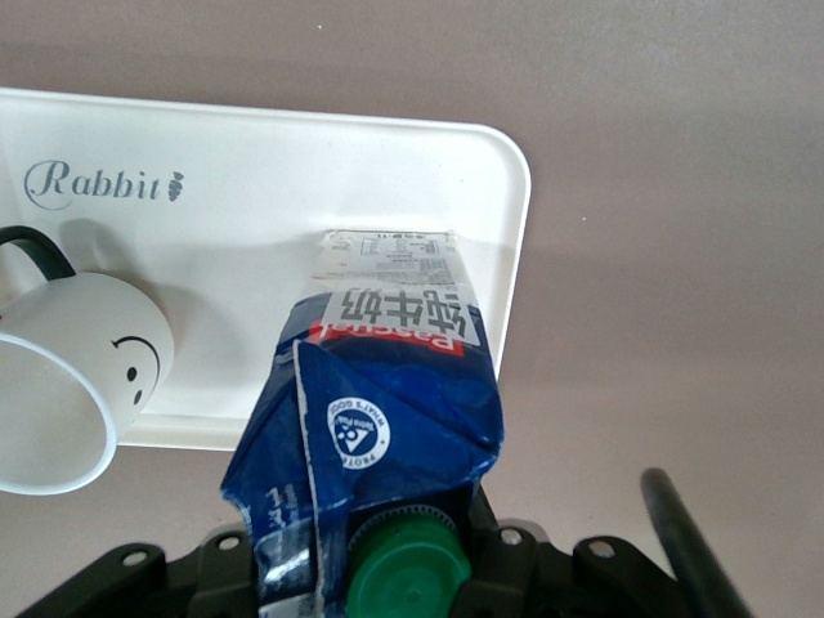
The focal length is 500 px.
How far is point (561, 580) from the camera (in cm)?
10.5
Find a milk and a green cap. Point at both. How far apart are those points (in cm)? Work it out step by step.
Milk: at (380, 412), depth ≈ 11.8 cm
Green cap: at (406, 581), depth ≈ 10.8 cm
Difference across the image ≈ 3.5 cm
Depth difference = 11.8 - 10.8 = 1.0 cm
Straight-line distance = sqrt(difference across the image^2 + depth difference^2) = sqrt(3.5^2 + 1.0^2) = 3.6 cm
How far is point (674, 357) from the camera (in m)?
0.331
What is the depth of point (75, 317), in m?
0.242
